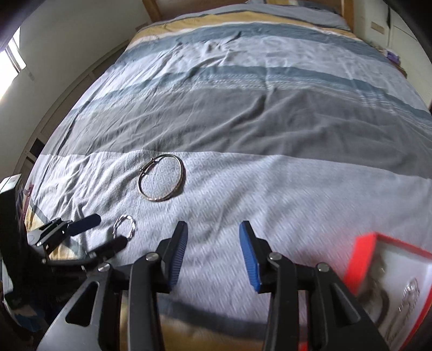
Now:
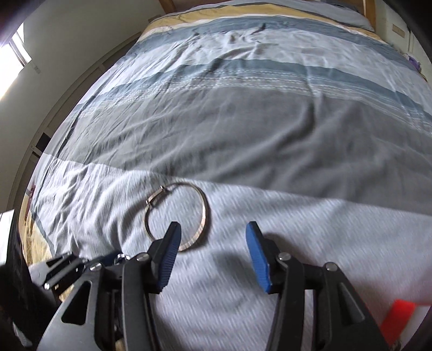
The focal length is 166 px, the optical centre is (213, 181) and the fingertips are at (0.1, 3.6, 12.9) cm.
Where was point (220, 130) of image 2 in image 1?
[192, 119]
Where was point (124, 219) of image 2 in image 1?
[122, 184]
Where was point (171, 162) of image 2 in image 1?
[158, 142]
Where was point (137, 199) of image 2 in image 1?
[133, 170]
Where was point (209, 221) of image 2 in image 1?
[184, 177]
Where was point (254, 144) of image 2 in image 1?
[216, 125]
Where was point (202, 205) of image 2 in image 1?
[179, 167]
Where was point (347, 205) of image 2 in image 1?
[286, 158]
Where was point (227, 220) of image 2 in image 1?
[196, 174]
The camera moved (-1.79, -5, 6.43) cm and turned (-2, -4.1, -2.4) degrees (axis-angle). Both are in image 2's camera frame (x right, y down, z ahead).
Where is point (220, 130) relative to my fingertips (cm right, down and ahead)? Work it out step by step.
Match in image 1: (192, 119)
Lens distortion: too large to triangulate
Depth ≈ 18.0 cm
Right of the camera ≈ 0.8 cm
Down from the camera ≈ -5.7 cm
Offset = (right, down, depth) - fingertips = (0.8, -5.7, 18.0) - (0.1, 3.6, 12.9) = (0.7, -9.3, 5.1) cm
Between the fingers? no
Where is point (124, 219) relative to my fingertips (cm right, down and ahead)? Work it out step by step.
Match in image 1: (122, 184)
Lens distortion: too large to triangulate
Depth ≈ 16.5 cm
Right of the camera ≈ -10.1 cm
Down from the camera ≈ 4.2 cm
Offset = (right, down, depth) - fingertips = (-10.1, 4.2, 16.5) - (0.1, 3.6, 12.9) = (-10.2, 0.6, 3.6) cm
Between the fingers? no
